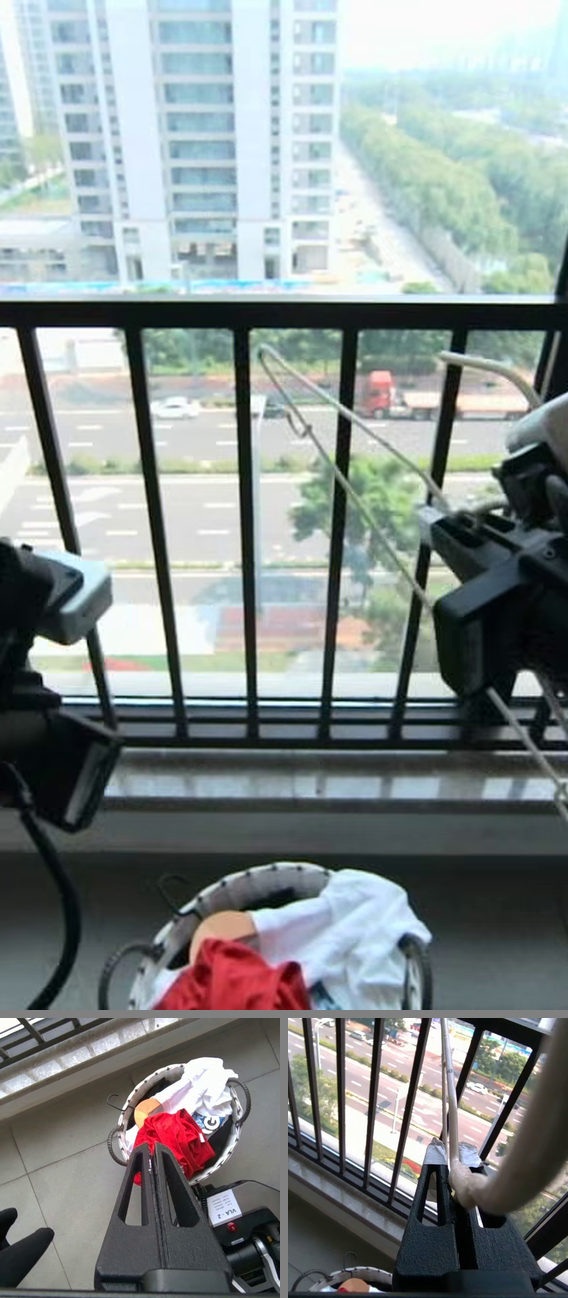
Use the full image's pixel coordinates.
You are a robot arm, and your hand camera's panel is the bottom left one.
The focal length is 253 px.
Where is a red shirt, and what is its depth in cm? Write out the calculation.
Location: (178, 1136)
Edges: (144, 1120), (210, 1158)
Span in the image = √((210 − 144)² + (1158 − 1120)²) = 76 px
Physical span ≈ 22.8 cm
Depth = focal length × physical span / span in the image = 253 × 22.8 / 76 = 75.9 cm
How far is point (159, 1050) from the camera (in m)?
1.026
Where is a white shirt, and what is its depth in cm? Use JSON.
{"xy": [201, 1088], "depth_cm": 75.0}
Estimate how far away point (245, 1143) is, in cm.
110.5
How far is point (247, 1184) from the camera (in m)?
0.840
